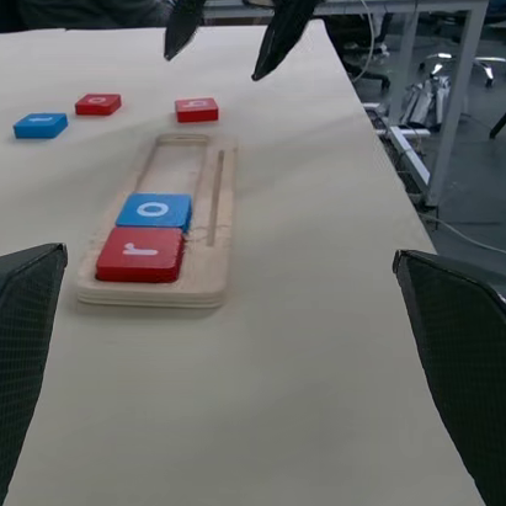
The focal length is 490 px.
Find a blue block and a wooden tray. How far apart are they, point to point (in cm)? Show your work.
Blue block: pixel (159, 211), depth ~ 22.5 cm
Wooden tray: pixel (184, 163), depth ~ 28.9 cm
Difference across the image ~ 3.3 cm
Depth difference = 28.9 - 22.5 = 6.4 cm
Distance = sqrt(difference across the image**2 + depth difference**2) = sqrt(3.3**2 + 6.4**2) = 7.2 cm
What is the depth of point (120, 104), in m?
0.40
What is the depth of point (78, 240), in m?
0.23
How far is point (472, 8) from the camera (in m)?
1.28
